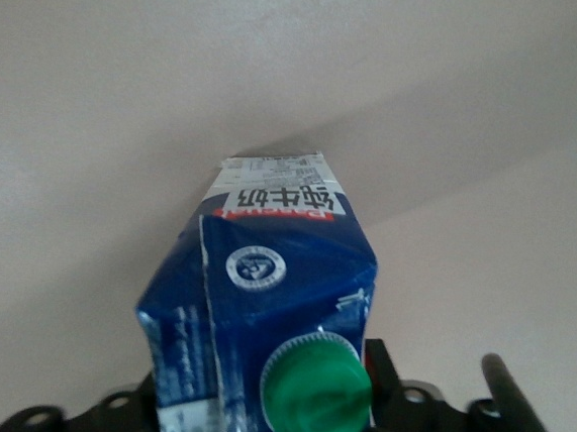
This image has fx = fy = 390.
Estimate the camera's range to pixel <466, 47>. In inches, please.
10.8 in
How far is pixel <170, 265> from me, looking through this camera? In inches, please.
4.8 in
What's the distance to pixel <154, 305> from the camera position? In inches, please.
4.2 in
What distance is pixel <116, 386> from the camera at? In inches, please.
13.8 in
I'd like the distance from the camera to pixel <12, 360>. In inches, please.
13.1 in
